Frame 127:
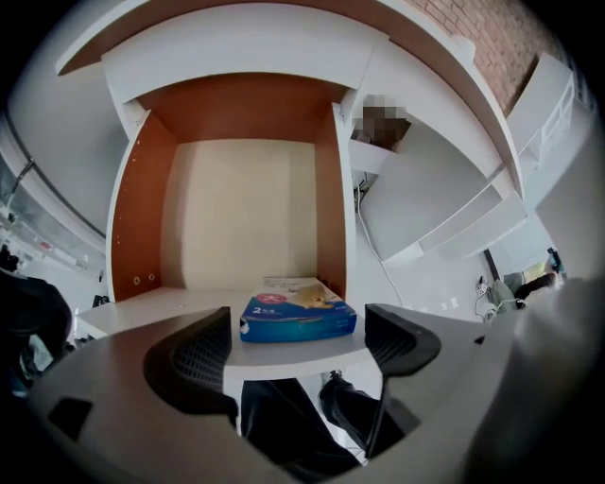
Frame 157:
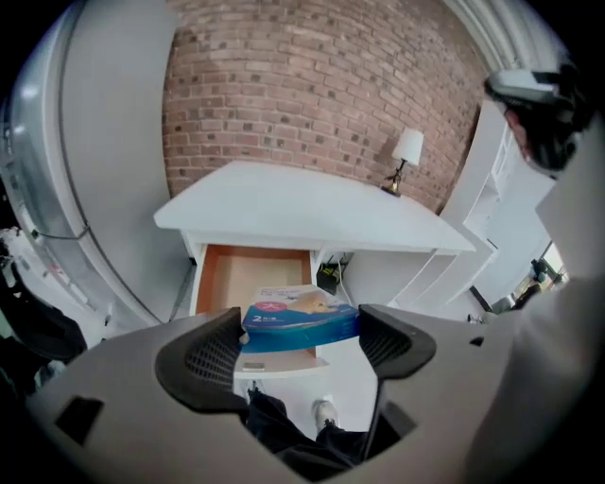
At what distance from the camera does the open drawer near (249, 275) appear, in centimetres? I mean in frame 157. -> Depth: 41.2 centimetres.
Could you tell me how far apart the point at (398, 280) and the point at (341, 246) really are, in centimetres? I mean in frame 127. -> About 93.1 centimetres.
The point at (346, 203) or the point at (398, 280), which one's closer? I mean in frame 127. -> The closer one is the point at (346, 203).
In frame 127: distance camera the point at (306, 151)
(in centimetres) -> About 23.6 centimetres from the camera.
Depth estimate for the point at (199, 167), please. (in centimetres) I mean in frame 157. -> The depth is 60.5 centimetres.
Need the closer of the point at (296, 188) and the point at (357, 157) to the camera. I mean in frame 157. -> The point at (296, 188) sits closer.
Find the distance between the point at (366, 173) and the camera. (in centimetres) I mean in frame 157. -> It's 78.7 centimetres away.
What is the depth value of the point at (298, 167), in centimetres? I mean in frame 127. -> Estimated at 23.0 centimetres.
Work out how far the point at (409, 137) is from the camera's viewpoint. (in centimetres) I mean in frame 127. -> Its depth is about 51.7 centimetres.
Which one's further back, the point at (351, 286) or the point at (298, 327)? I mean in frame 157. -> The point at (351, 286) is further.
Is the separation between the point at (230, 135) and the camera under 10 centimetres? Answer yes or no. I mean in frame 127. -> No
